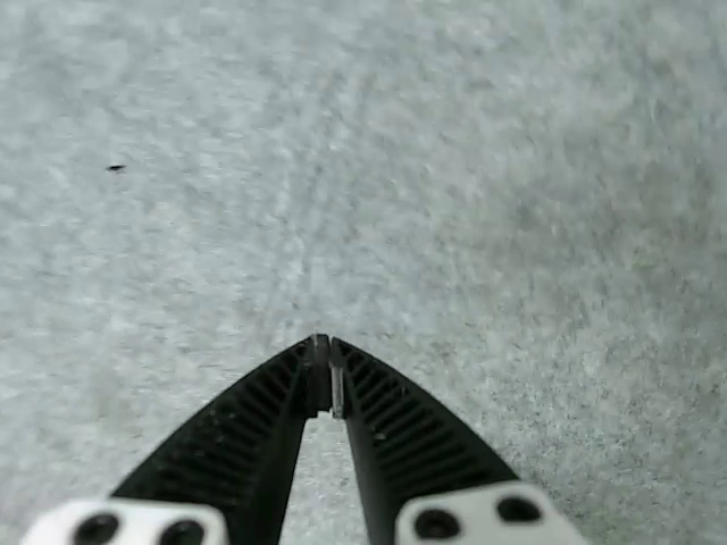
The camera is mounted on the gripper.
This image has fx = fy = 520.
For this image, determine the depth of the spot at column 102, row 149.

approximately 23.6 centimeters

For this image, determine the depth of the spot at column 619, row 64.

approximately 20.6 centimeters

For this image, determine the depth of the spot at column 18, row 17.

approximately 23.3 centimeters

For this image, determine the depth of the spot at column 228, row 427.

approximately 9.7 centimeters

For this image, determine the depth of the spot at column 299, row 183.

approximately 22.7 centimeters

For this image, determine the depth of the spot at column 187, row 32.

approximately 22.5 centimeters

